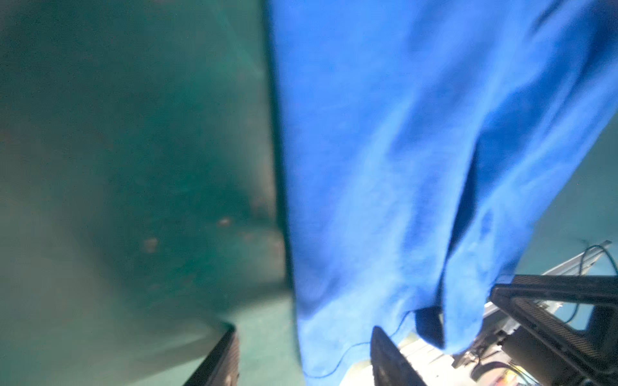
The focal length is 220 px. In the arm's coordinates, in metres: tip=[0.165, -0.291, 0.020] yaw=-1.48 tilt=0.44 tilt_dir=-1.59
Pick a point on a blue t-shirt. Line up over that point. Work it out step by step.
Blue t-shirt: at (401, 167)
Going straight down, the gripper lands at: (298, 307)
Offset right in the picture ≈ 0.037 m
Offset up in the picture ≈ 0.061 m
Picture right, in the arm's axes = (cos(yaw), sin(yaw)) = (cos(-1.48), sin(-1.48)) = (0.091, -0.996)
Picture up, in the arm's axes = (-sin(yaw), cos(yaw)) = (0.996, 0.091)
Move = offset right × picture right + offset up × picture up = 0.037 × (0.091, -0.996) + 0.061 × (0.996, 0.091) = (0.064, -0.031) m
Goal = tip + move = (0.165, -0.291) + (0.064, -0.031) = (0.229, -0.322) m
Distance to move = √(0.064² + (-0.031)²) = 0.071 m
Lined up before moving (within 0.02 m)? 0.071 ≥ 0.02, so no
